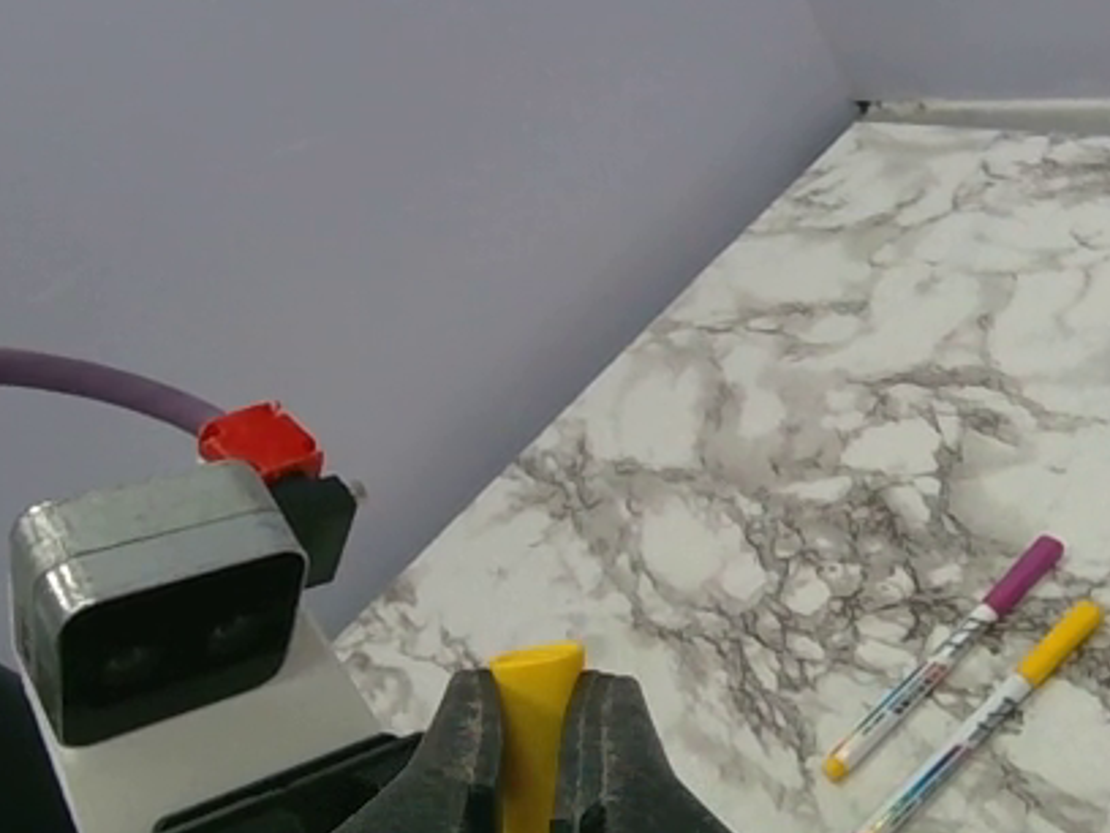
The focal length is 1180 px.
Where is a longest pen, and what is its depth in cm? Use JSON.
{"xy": [1043, 553], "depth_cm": 50.5}
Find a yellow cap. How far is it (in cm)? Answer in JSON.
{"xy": [1075, 624], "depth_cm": 47.3}
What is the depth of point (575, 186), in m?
0.811
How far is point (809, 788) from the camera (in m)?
0.502
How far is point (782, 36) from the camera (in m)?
0.863
